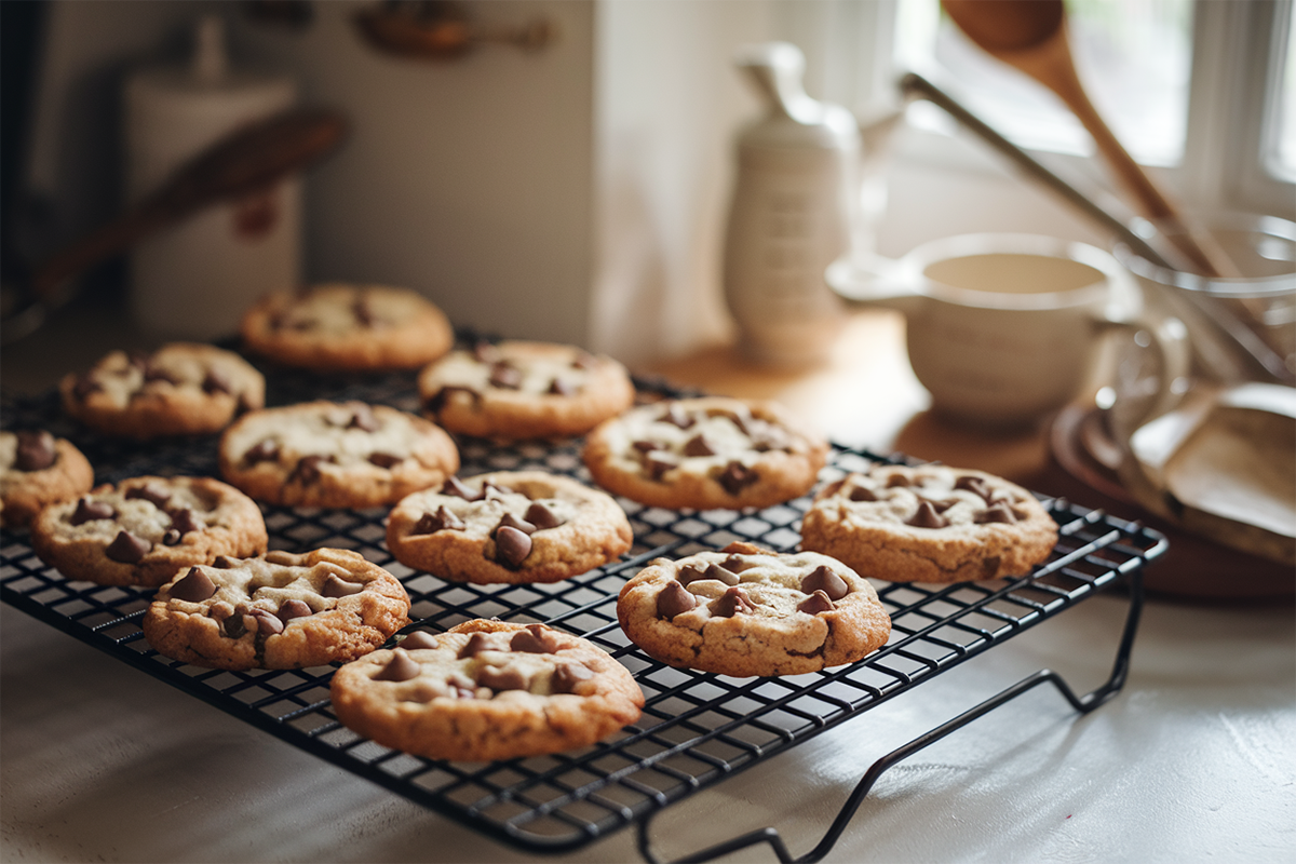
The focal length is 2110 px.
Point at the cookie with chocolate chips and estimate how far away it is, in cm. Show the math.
Location: (487, 692)
Opposite edges: (332, 694), (640, 692)
Apparent size = sqrt((640 - 332)^2 + (694 - 692)^2) = 308 px
Actual size ≈ 8.4 cm
Distance from the camera = focal length * actual size / apparent size = 2110 * 8.4 / 308 = 57.5 cm
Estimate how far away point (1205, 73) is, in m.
0.817
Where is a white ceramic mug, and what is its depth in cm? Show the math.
Location: (1011, 322)
Opposite edges: (832, 287), (1187, 352)
Apparent size = sqrt((1187 - 832)^2 + (352 - 287)^2) = 361 px
Actual size ≈ 13.3 cm
Distance from the camera = focal length * actual size / apparent size = 2110 * 13.3 / 361 = 77.7 cm
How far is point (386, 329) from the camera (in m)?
0.795
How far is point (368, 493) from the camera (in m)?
0.688
